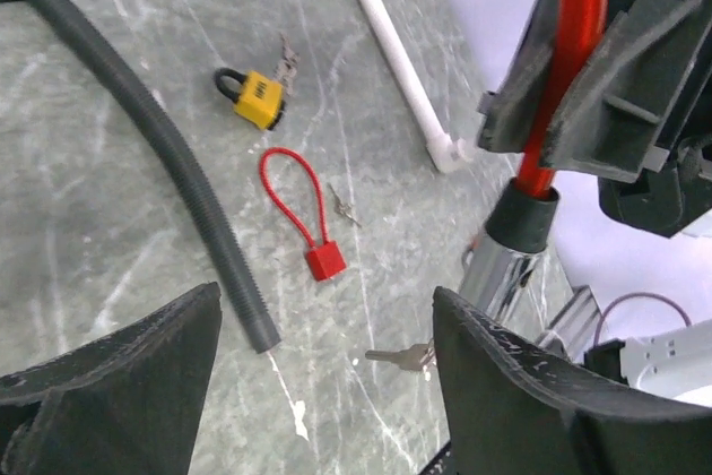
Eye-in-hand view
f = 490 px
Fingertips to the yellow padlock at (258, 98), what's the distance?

Roughly 34.9 cm.

